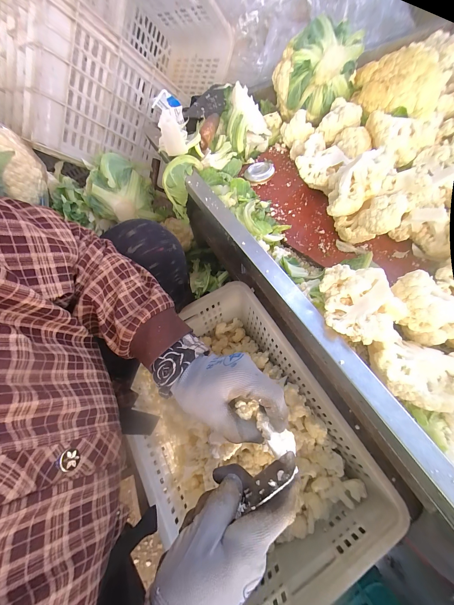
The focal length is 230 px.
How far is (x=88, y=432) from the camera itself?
0.219m

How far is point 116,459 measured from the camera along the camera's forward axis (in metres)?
0.241

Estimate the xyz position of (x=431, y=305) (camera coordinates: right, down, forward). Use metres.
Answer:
(0.258, 0.004, 0.291)

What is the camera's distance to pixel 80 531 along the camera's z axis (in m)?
0.188

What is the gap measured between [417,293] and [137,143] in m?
0.718

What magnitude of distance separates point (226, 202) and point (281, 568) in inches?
27.25

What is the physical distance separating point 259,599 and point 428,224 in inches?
27.18

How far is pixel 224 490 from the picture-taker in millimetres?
207

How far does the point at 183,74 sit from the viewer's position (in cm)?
82.0

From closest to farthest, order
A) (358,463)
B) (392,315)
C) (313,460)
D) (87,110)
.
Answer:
(392,315) < (358,463) < (313,460) < (87,110)

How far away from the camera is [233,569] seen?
16.5cm

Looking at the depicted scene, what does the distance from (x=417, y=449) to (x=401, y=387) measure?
0.221ft

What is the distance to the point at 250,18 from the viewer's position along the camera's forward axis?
0.638 meters

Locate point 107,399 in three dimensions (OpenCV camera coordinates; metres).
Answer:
(-0.135, 0.110, 0.263)

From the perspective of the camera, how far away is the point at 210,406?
22.8 cm

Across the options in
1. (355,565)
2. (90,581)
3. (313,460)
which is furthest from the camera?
(313,460)

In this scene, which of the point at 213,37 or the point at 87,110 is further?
the point at 213,37

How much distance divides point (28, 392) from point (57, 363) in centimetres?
4.1

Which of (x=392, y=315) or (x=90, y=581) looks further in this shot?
(x=392, y=315)

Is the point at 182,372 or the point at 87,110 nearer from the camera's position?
the point at 182,372

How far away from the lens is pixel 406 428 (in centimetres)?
24.6

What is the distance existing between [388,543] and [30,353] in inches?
21.35

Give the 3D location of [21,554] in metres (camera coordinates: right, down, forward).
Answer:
(-0.137, 0.168, 0.155)
